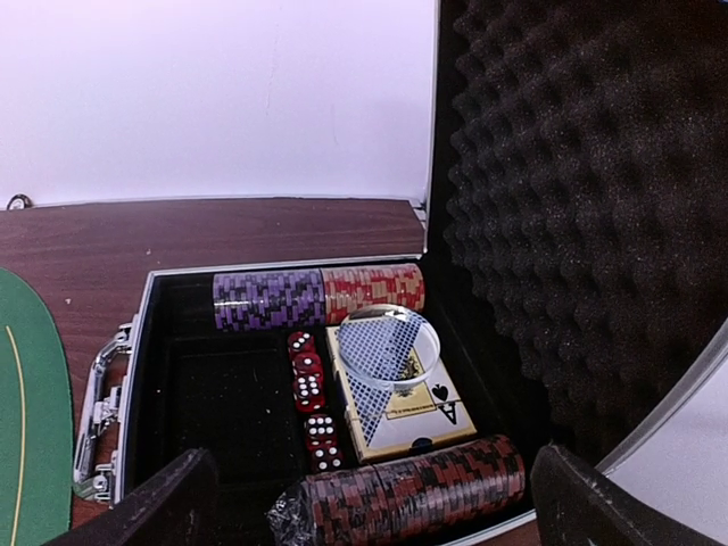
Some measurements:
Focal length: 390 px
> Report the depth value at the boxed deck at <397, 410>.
7.8 inches
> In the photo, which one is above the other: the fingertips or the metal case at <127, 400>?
the metal case at <127, 400>
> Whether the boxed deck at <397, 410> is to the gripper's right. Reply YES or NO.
YES
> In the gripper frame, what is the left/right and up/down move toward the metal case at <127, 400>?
left by 4.9 inches and down by 1.6 inches
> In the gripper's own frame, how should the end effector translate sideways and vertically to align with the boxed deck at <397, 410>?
right by 0.5 inches and down by 2.4 inches
